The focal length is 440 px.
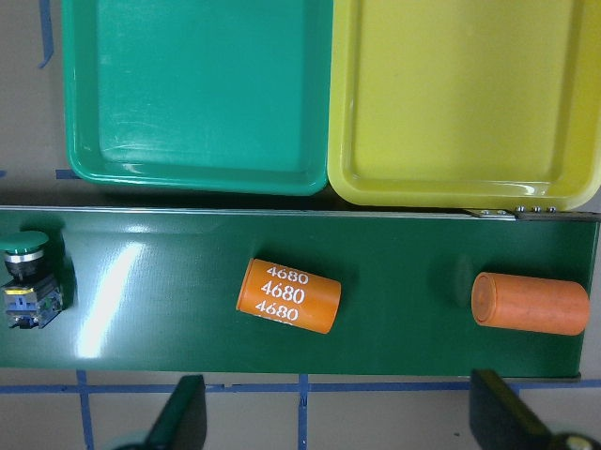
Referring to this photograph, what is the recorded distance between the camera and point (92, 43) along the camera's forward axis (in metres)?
0.408

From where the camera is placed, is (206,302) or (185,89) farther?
(185,89)

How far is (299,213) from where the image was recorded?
378 millimetres

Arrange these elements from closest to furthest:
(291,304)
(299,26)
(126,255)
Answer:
(291,304) → (126,255) → (299,26)

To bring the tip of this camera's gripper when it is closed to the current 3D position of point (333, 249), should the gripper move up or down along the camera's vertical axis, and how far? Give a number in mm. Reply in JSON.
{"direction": "up", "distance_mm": 36}

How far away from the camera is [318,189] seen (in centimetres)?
41.8

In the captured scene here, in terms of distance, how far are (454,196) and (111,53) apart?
13.87 inches

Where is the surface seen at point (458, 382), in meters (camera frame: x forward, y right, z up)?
(0.484, 0.173, -0.176)

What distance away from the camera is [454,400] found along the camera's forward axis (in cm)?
48.9

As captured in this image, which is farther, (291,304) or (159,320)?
(159,320)

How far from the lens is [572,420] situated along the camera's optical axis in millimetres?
496

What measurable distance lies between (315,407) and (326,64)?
0.363m

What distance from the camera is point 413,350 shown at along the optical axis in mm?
399

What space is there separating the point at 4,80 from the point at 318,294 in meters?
0.366

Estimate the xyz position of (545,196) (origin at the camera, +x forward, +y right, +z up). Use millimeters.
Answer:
(420, 234, 28)

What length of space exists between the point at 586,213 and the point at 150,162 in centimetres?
40.8

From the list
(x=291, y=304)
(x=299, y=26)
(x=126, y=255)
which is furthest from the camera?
(x=299, y=26)

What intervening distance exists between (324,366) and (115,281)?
7.96 inches

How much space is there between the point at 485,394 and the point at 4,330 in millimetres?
418

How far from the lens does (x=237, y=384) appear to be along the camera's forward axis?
482mm

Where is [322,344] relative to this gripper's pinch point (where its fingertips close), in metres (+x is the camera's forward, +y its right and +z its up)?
(0.237, 0.006, -0.051)

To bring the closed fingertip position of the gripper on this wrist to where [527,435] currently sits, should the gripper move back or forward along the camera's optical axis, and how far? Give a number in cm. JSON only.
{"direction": "back", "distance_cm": 5.1}

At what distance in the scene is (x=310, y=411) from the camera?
0.489 meters

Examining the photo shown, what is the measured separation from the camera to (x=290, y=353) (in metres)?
0.398

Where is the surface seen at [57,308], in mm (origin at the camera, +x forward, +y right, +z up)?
(383, -215, -74)

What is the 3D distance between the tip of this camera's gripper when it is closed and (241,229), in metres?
0.233
